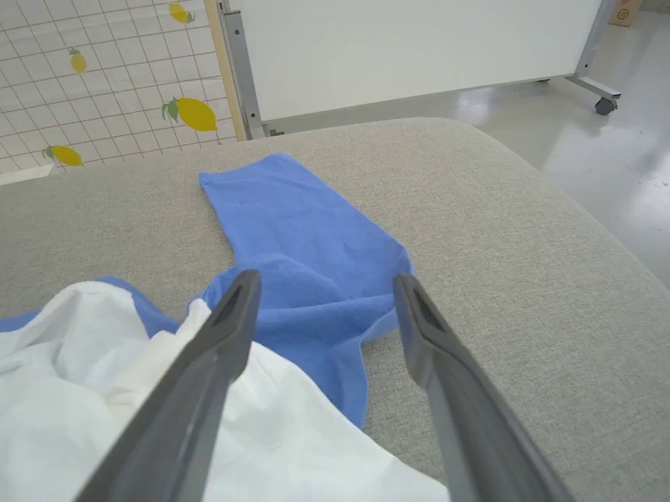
> What distance separates the point at (566, 153) from the camera in m?
1.076 m
> What is the depth value of the lemon-patterned tiled panel located at (8, 83) in m?
0.667 m
> What's the range from the camera to the point at (449, 88) in m?
1.174 m
> At what distance from the camera does the point at (79, 108) appear in m?
0.741 m
> In three-dimensional space, how far apart are the lemon-patterned tiled panel located at (8, 83) and the point at (566, 153) in m?
1.460 m
> Compute the depth of the point at (463, 463) in camera coordinates. (Unit: m)
0.065 m
> How far away from the viewer does the point at (432, 142) sit in m?
0.402 m
